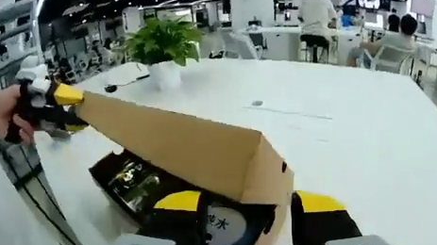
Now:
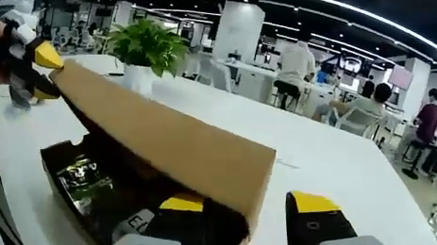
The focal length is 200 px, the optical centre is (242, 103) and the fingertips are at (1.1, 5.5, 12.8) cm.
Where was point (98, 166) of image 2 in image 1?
[143, 166]
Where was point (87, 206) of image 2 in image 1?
[138, 204]
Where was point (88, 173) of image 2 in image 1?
[135, 175]
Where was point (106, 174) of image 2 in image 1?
[150, 172]
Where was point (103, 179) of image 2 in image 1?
[149, 176]
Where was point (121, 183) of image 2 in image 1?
[164, 177]
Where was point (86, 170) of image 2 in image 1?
[133, 172]
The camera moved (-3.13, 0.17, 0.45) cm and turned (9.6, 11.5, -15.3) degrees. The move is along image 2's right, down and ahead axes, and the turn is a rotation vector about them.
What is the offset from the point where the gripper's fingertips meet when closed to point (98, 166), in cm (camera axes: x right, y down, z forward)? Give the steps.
In image 1: (143, 166)
Lens distortion: too large to triangulate
Estimated depth ≈ 23.2 cm
Right of the camera ≈ -21.7 cm
Down from the camera ≈ 9.4 cm
From the fingertips = (right, down, depth) - fingertips = (-21.7, 9.4, 23.2) - (1.1, 5.5, 12.8) = (-22.8, 3.9, 10.4) cm
If I closed now, would that point be between the fingertips? no
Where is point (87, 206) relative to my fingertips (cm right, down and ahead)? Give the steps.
In image 1: (138, 204)
Lens distortion: too large to triangulate
Estimated depth ≈ 16.1 cm
Right of the camera ≈ -18.7 cm
Down from the camera ≈ 12.5 cm
From the fingertips = (right, down, depth) - fingertips = (-18.7, 12.5, 16.1) - (1.1, 5.5, 12.8) = (-19.8, 7.0, 3.3) cm
If I closed now, would that point be between the fingertips? no
